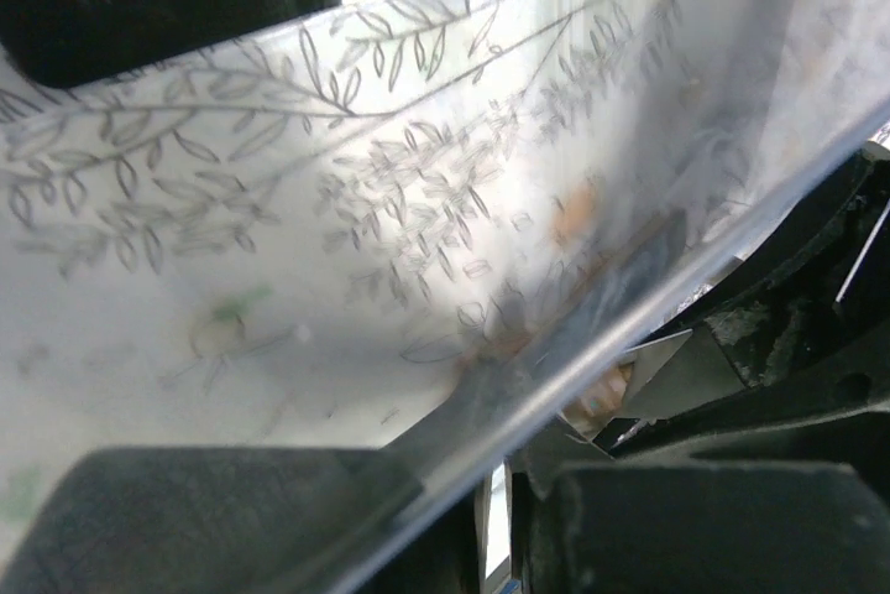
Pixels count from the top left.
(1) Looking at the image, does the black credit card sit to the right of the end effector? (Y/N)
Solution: N
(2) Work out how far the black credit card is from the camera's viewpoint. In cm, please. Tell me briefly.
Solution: The black credit card sits 5.5 cm from the camera.
